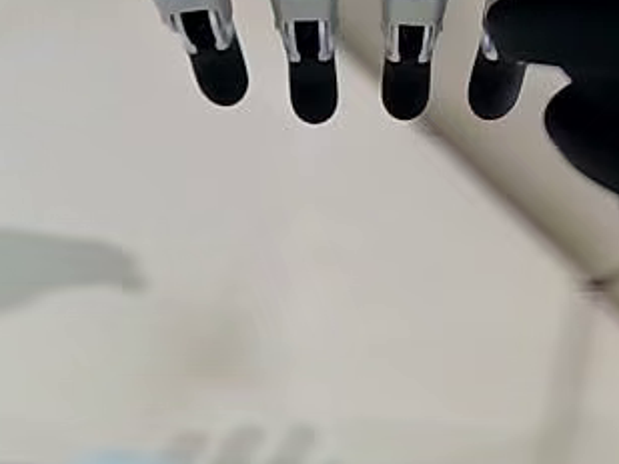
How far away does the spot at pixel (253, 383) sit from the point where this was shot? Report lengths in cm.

32.2 centimeters

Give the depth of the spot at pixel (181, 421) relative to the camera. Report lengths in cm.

29.6 centimeters

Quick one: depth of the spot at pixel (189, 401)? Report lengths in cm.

30.3 centimeters

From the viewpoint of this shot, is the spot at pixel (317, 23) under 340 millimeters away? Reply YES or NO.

YES

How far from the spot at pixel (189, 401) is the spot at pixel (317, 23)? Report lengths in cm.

19.9 centimeters

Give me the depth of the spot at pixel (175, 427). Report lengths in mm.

294 millimeters

